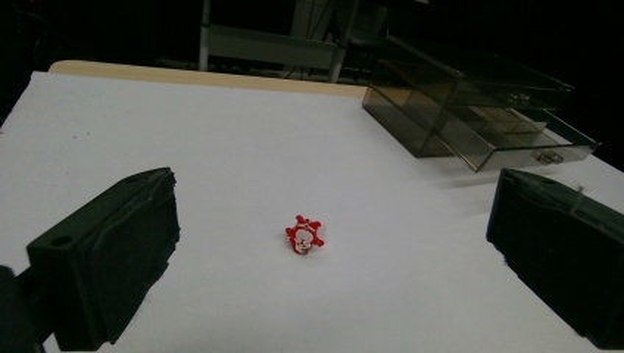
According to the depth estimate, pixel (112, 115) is 12 in from the camera.
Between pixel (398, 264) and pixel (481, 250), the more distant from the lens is pixel (481, 250).
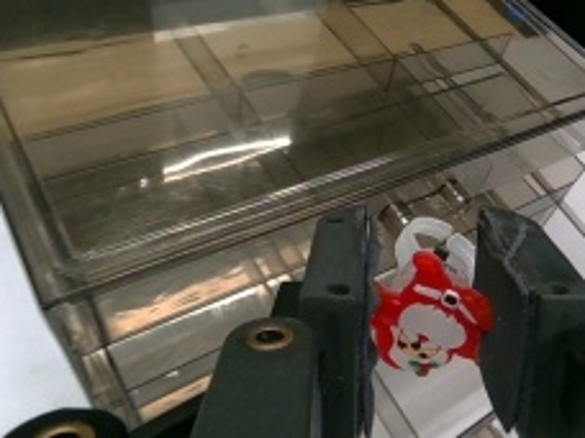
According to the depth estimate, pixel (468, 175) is 8 in from the camera.
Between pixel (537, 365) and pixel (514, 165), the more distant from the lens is pixel (514, 165).
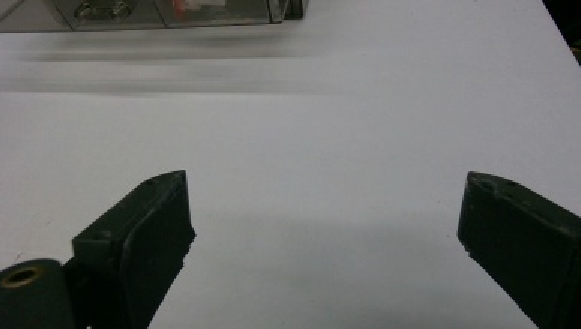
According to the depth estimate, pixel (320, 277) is 5 in from the camera.
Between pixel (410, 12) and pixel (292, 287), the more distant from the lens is pixel (410, 12).
